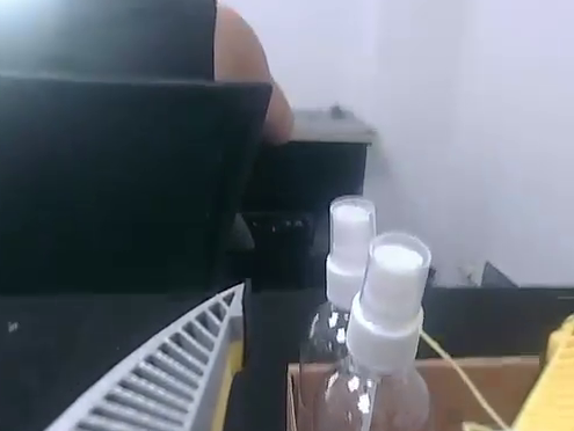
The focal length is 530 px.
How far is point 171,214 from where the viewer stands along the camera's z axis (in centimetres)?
64.1

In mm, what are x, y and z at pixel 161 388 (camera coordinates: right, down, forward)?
(-21, 30, 93)

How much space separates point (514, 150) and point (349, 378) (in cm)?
123.7

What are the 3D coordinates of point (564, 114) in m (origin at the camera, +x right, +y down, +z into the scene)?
(0.581, -0.213, 1.087)

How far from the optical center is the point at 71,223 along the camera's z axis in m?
0.602

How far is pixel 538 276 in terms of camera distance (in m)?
1.182

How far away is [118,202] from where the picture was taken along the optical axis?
2.001 ft

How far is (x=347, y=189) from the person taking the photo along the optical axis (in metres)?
1.746

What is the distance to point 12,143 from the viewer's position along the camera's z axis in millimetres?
543

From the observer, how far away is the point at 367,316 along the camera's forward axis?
6.01 inches

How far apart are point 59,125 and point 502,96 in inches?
43.18

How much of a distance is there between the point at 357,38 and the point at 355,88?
164 mm

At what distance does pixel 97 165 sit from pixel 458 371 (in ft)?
1.487

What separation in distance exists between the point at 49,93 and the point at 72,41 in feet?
0.468

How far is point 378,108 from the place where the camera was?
5.764ft

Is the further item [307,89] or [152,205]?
[307,89]

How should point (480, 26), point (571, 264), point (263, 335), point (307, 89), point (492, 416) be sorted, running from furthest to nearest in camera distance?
1. point (307, 89)
2. point (480, 26)
3. point (571, 264)
4. point (263, 335)
5. point (492, 416)

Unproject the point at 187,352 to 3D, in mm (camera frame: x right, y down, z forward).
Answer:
(-19, 26, 102)

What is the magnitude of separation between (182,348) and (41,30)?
0.639 meters

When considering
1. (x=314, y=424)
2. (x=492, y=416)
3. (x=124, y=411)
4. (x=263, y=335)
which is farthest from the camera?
(x=263, y=335)

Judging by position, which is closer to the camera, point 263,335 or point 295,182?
point 263,335

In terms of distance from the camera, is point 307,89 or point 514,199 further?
point 307,89

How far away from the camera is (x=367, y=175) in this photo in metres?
1.799
